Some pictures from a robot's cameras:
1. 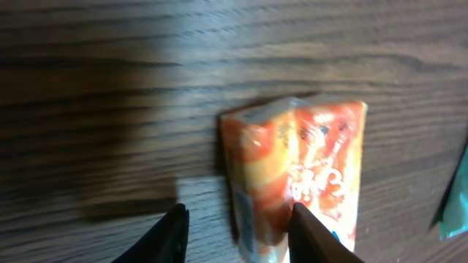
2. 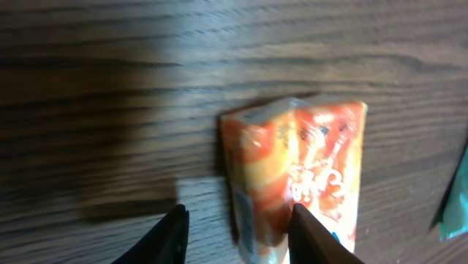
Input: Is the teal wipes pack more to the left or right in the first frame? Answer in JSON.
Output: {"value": "right"}
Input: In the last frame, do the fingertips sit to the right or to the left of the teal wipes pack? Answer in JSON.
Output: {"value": "left"}
